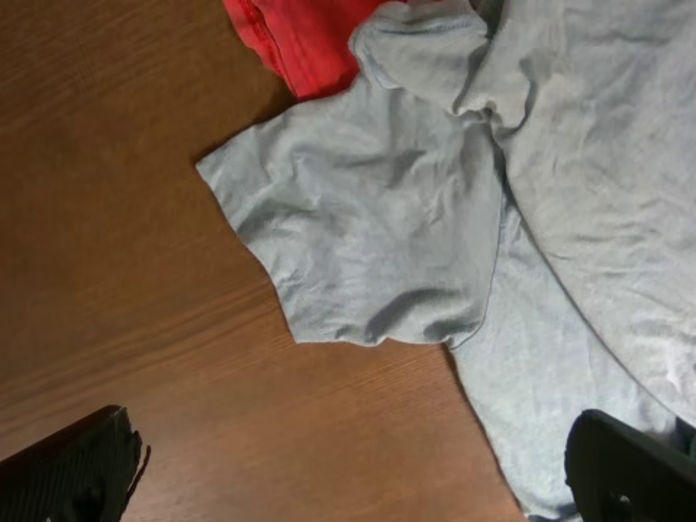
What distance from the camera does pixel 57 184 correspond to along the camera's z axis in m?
0.30

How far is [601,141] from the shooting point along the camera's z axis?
0.28 m

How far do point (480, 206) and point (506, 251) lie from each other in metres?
0.04

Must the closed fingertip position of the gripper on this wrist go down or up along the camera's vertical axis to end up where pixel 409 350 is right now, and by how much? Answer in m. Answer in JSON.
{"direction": "down", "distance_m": 0.029}

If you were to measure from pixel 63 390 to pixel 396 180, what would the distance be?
280 millimetres

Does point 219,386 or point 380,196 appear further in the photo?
point 219,386

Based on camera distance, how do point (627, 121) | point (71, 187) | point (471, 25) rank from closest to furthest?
point (471, 25) < point (627, 121) < point (71, 187)

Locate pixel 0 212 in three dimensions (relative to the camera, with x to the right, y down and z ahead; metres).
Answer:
(-0.225, -0.031, 0.303)

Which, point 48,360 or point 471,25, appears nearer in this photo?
point 471,25

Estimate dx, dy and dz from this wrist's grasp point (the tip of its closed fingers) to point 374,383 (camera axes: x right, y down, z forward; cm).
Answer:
(1.9, 5.5, 24.8)

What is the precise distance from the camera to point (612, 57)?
0.27 meters

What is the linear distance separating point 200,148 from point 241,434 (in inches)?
8.22

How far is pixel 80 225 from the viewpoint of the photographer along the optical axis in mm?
306

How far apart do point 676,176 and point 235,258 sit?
28.7cm

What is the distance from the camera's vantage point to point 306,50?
271 mm

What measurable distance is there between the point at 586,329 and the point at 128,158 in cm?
32.6

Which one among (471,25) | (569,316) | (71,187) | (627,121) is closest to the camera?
(471,25)

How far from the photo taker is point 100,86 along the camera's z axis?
0.28 meters

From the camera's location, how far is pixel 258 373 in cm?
33.8

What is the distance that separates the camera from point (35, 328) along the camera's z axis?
1.068 feet

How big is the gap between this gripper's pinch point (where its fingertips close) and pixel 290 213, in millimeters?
217

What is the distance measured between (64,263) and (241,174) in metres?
0.14

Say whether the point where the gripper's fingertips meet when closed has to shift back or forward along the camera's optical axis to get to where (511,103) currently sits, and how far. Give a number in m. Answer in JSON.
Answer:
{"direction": "forward", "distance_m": 0.144}

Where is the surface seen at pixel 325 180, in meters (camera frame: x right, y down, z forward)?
(-0.014, -0.050, 0.293)

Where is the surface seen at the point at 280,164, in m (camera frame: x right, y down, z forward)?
(-0.041, -0.059, 0.290)

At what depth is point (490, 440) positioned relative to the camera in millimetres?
352

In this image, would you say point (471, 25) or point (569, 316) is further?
point (569, 316)
